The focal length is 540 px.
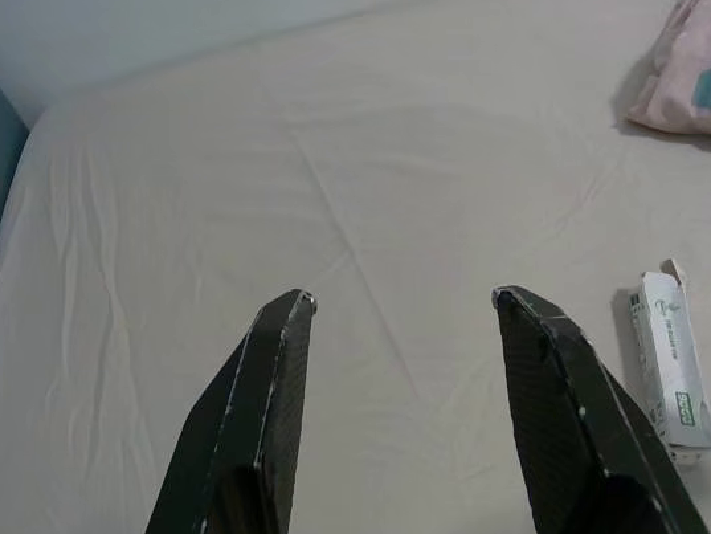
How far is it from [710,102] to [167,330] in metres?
0.571

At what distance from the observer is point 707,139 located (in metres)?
0.545

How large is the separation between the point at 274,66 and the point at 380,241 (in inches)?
15.44

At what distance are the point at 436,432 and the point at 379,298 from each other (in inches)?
5.28

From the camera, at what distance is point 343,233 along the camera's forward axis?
21.88 inches

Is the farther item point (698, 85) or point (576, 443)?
point (698, 85)

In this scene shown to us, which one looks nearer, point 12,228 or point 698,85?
point 698,85

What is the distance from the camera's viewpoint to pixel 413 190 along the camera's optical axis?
577mm

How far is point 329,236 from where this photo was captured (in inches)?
21.91

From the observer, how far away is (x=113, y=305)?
54.9 cm

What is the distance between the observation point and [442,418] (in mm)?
426

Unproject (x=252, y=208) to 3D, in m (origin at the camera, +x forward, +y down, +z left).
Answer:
(0.600, -0.065, 0.115)

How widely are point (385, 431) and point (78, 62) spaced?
747mm

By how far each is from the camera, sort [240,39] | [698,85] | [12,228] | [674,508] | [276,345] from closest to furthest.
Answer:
1. [674,508]
2. [276,345]
3. [698,85]
4. [12,228]
5. [240,39]

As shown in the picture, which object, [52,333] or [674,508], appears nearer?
[674,508]

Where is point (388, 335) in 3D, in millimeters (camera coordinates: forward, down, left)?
(475, 60, -29)

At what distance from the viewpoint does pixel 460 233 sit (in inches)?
20.80

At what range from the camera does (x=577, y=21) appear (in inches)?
30.10

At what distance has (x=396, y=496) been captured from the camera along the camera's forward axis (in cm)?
39.8

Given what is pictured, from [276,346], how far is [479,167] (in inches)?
20.87

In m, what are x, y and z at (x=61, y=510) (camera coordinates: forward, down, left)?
(0.431, 0.191, 0.231)

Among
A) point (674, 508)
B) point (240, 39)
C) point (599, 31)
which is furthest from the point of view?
point (240, 39)

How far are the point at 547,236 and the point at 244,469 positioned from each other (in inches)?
19.05
